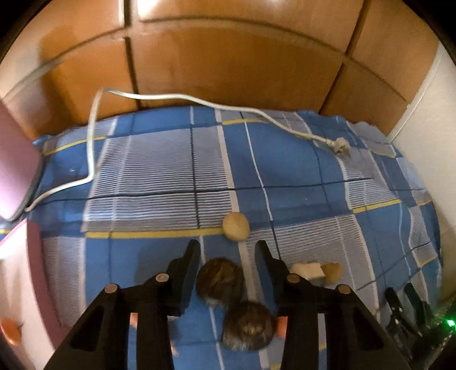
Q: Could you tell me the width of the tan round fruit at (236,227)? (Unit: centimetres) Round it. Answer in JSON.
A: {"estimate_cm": 3}
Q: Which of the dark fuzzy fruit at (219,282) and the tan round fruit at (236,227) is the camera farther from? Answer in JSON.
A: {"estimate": "tan round fruit"}
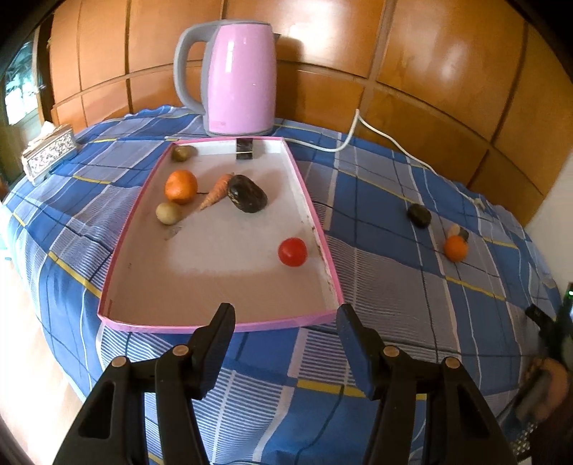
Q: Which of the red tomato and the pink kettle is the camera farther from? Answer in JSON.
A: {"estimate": "pink kettle"}
